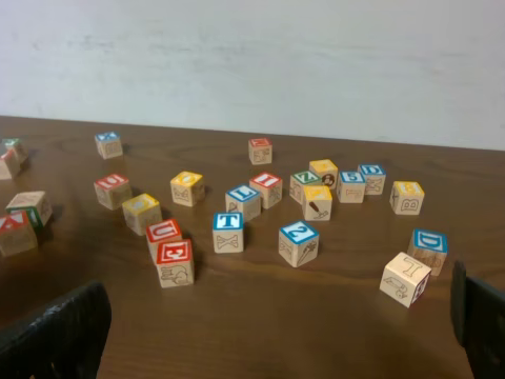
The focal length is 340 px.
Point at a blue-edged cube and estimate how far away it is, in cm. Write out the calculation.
Pixel: (228, 221)
Opposite edges: (228, 213), (228, 252)
Size in the image = 252 - 213 = 39 px
Physical size ~ 4.0 cm
Distance from the camera = focal length * physical size / size in the image = 340 * 4.0 / 39 = 34.9 cm
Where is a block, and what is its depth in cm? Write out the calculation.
Pixel: (405, 272)
Opposite edges: (385, 267), (423, 290)
Size in the image = sqrt((423 - 385)**2 + (290 - 267)**2) = 44 px
Physical size ~ 3.9 cm
Distance from the camera = focal length * physical size / size in the image = 340 * 3.9 / 44 = 30.1 cm
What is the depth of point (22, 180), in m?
0.47
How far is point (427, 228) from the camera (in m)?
0.40
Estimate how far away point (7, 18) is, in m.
0.58
